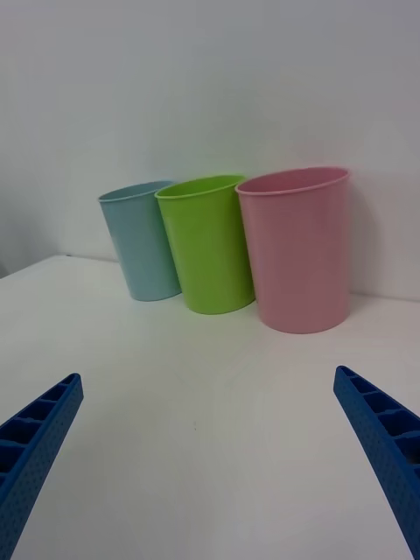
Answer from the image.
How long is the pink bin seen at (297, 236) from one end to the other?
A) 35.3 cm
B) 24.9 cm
B) 24.9 cm
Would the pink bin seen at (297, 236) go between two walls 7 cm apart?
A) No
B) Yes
A) No
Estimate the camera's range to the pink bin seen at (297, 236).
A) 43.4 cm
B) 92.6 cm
A) 43.4 cm
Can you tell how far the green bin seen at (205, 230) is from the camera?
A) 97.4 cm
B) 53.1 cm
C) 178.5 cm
B) 53.1 cm
